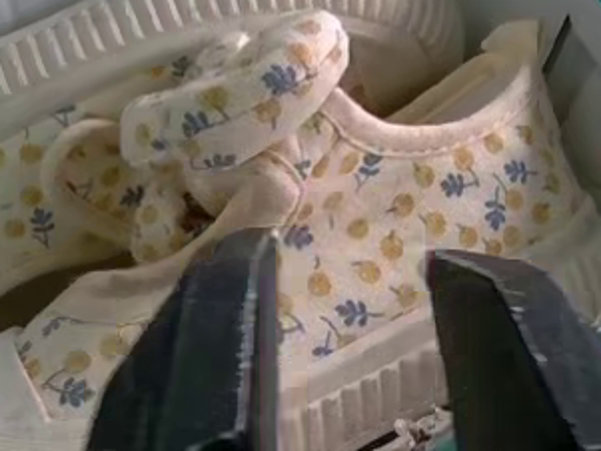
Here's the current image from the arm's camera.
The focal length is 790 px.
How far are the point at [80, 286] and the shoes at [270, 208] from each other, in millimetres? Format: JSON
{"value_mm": 46}
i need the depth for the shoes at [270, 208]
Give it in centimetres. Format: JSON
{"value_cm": 16.7}
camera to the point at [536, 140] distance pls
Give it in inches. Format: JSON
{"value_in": 7.5}
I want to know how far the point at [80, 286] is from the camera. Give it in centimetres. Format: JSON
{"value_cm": 17.3}
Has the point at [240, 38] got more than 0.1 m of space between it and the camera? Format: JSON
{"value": true}
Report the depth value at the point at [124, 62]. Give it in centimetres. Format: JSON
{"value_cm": 18.1}
